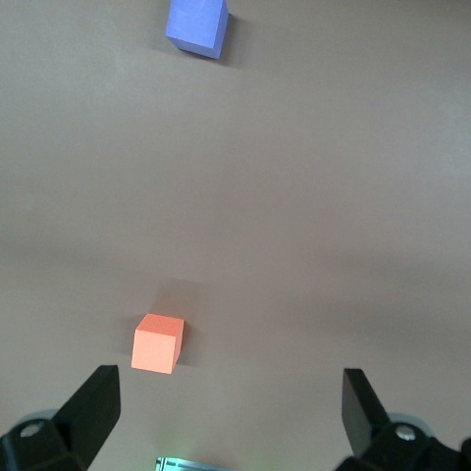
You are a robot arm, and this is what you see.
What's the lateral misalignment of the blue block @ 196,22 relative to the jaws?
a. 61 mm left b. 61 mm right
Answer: a.
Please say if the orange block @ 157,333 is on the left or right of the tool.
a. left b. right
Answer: a.
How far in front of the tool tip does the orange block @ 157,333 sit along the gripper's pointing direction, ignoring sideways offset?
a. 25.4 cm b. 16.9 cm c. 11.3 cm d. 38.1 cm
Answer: d.
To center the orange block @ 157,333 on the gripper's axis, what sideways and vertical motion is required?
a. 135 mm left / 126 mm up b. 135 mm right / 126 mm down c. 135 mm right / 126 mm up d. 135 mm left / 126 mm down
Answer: d.
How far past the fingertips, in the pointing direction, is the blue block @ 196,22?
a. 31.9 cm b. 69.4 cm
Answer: a.
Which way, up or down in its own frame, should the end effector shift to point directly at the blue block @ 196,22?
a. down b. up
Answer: b.
